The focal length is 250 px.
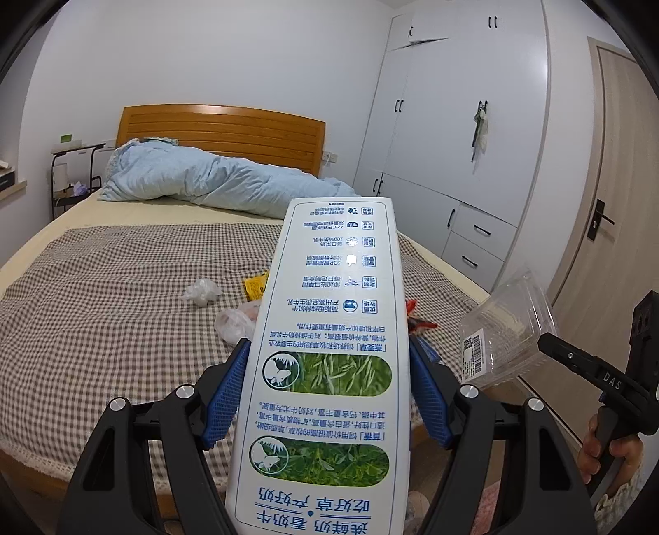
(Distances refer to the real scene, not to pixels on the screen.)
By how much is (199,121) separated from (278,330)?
209.7cm

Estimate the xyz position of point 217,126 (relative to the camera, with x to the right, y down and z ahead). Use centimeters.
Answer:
(-84.8, -117.2, 159.9)

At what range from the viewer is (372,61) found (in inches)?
70.66

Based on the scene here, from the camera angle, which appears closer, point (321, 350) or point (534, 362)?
point (321, 350)

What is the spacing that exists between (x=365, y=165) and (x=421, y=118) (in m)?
0.781

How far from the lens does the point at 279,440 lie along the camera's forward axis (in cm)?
7.7

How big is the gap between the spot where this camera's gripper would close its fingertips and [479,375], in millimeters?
203

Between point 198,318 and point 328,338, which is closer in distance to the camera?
point 328,338

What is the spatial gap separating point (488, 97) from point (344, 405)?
1757mm

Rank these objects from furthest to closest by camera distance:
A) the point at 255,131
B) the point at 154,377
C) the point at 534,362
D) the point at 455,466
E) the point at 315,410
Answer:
the point at 255,131 → the point at 154,377 → the point at 534,362 → the point at 315,410 → the point at 455,466

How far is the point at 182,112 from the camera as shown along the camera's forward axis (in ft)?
4.641

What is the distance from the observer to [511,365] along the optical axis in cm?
19.5

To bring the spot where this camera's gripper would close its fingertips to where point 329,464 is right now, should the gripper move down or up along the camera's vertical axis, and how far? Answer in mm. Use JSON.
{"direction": "down", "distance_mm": 30}

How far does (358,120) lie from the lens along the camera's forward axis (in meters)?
2.098

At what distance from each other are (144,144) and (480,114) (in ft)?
6.899

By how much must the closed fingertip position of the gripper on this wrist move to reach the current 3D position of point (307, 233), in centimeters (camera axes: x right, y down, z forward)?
(-1.0, -5.8, 0.6)

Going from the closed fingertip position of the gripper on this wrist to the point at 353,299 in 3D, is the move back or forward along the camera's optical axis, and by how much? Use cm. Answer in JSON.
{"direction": "back", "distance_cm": 2.0}

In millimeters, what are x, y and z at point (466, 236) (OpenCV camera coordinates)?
(844, -245, 1355)

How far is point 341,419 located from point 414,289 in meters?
0.702

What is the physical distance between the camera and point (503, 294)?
241 millimetres

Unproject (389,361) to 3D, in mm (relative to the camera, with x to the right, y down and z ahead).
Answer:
(25, 33, 93)

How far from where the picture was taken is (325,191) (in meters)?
1.135

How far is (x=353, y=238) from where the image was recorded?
13.1cm

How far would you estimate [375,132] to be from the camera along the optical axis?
205.7 cm

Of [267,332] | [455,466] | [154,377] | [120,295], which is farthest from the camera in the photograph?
[120,295]

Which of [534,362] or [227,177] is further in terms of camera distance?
[227,177]

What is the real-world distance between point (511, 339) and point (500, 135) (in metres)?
1.428
